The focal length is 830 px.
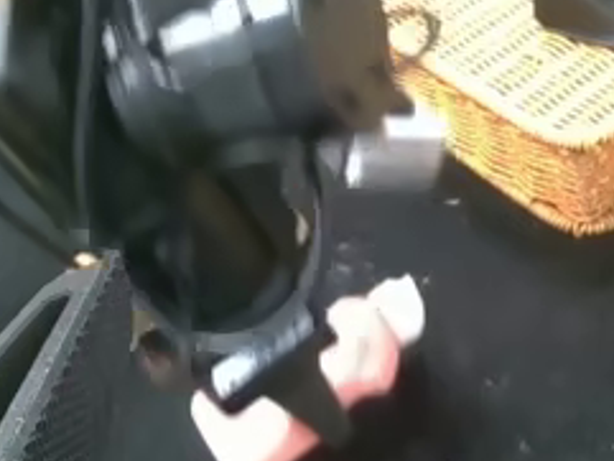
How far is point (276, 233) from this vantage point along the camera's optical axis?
29.3 cm

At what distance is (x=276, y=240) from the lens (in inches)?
11.56

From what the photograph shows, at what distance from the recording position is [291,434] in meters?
0.352

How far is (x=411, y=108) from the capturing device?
309 mm

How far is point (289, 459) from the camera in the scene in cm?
36.1

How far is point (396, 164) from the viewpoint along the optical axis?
309 mm

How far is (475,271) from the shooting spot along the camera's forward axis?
43.3 cm

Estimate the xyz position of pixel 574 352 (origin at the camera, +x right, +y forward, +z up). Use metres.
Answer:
(0.127, 0.379, -0.058)

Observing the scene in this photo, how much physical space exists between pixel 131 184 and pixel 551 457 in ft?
0.703

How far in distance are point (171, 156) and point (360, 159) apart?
8.3 centimetres

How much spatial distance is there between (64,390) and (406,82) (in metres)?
0.407

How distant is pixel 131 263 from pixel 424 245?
21.7cm

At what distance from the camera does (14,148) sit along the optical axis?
25.4 centimetres

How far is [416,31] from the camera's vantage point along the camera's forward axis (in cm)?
57.6

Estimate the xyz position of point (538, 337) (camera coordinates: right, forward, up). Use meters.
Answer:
(0.113, 0.392, -0.052)

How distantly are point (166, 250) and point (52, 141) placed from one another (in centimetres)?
4.9

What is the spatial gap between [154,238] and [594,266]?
239 mm

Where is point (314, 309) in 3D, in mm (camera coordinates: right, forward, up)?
(3, 292, -28)
